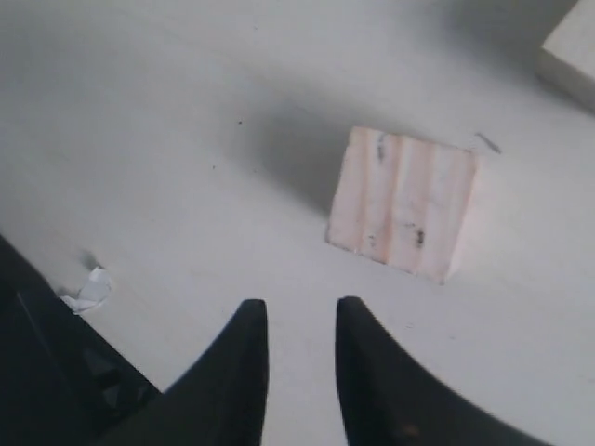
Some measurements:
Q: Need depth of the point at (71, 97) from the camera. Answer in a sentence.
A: In this image, the depth of the point at (71, 97) is roughly 32.1 cm.
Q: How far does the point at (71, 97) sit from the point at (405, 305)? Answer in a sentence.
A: Measured point to point, the point at (405, 305) and the point at (71, 97) are 26.2 cm apart.
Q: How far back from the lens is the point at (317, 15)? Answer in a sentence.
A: The range from the camera to the point at (317, 15) is 24.5 cm.
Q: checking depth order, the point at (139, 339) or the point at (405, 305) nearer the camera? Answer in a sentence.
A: Of the point at (139, 339) and the point at (405, 305), nearest the camera position is the point at (405, 305).
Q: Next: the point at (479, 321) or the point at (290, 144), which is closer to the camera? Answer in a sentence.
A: Checking the point at (479, 321) against the point at (290, 144), the one with less depth is the point at (479, 321).
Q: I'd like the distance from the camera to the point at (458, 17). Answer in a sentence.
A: The point at (458, 17) lies at roughly 21.6 cm from the camera.
